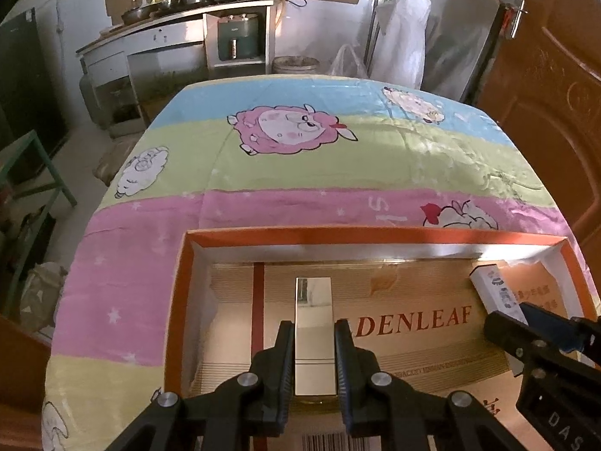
From this photo, how wide is the mirrored gold bar (centimetres)?
About 1.6 centimeters
Compare the orange-rimmed box with the mirrored gold bar: which one is closer to the camera?
The mirrored gold bar
